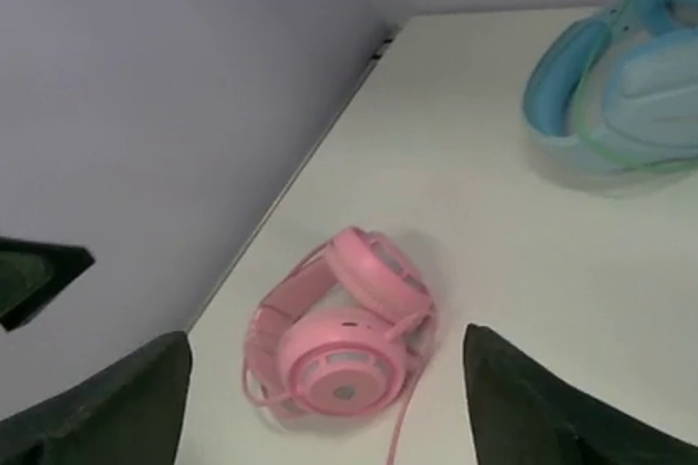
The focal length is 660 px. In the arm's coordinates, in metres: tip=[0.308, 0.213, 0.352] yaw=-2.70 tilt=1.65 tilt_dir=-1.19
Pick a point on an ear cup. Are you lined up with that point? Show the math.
Ear cup: at (340, 367)
Where the gripper would land if lowered straight down: below the image
Offset right in the image ≈ -0.173 m
Offset up in the image ≈ 0.208 m
Image right, in the arm's axes = (cos(yaw), sin(yaw)) = (cos(-2.70), sin(-2.70)) = (-0.904, -0.427)
Image up, in the arm's axes = (-sin(yaw), cos(yaw)) = (0.427, -0.904)
Move = offset right · image right + offset up · image up = -0.173 · (-0.904, -0.427) + 0.208 · (0.427, -0.904) = (0.245, -0.114) m
Goal = tip + move = (0.308, 0.213) + (0.245, -0.114) = (0.553, 0.099) m
Length of the move = √(0.245² + (-0.114)²) = 0.270 m
Lined up (within 0.02 m)? 0.270 ≥ 0.02, so no
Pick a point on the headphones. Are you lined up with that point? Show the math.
Headphones: at (687, 92)
Where the gripper would land if lowered straight down: below the image
Offset right in the image ≈ 0.124 m
Offset up in the image ≈ 0.303 m
Image right, in the arm's axes = (cos(yaw), sin(yaw)) = (cos(-2.70), sin(-2.70)) = (-0.904, -0.427)
Image up, in the arm's axes = (-sin(yaw), cos(yaw)) = (0.427, -0.904)
Move = offset right · image right + offset up · image up = 0.124 · (-0.904, -0.427) + 0.303 · (0.427, -0.904) = (0.017, -0.327) m
Goal = tip + move = (0.308, 0.213) + (0.017, -0.327) = (0.325, -0.114) m
Length of the move = √(0.017² + (-0.327)²) = 0.327 m
Lined up (within 0.02 m)? 0.327 ≥ 0.02, so no
